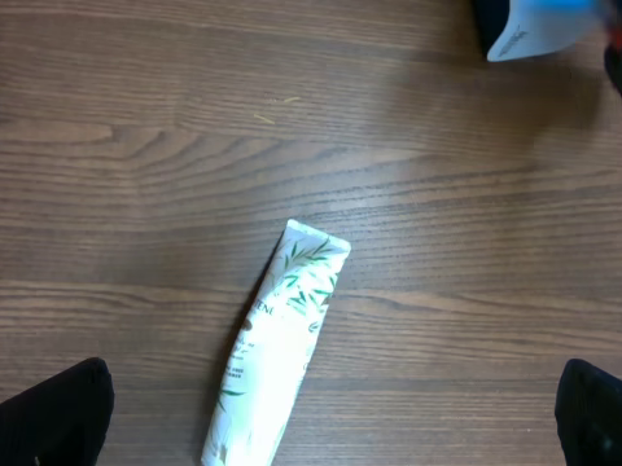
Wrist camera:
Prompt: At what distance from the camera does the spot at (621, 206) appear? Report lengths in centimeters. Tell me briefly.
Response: The depth of the spot at (621, 206) is 38.1 centimetres.

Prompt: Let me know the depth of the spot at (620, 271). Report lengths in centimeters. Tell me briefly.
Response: The spot at (620, 271) has a depth from the camera of 37.6 centimetres.

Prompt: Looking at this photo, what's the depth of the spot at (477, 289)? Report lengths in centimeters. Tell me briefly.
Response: The spot at (477, 289) has a depth from the camera of 35.8 centimetres.

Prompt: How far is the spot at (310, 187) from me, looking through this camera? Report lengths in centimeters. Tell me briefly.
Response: From the lens, the spot at (310, 187) is about 34.6 centimetres away.

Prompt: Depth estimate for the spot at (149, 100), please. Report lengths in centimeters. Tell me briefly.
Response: The spot at (149, 100) lies at roughly 33.6 centimetres from the camera.

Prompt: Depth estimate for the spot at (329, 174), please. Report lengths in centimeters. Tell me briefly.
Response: The depth of the spot at (329, 174) is 34.9 centimetres.

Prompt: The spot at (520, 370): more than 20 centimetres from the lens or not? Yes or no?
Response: Yes.

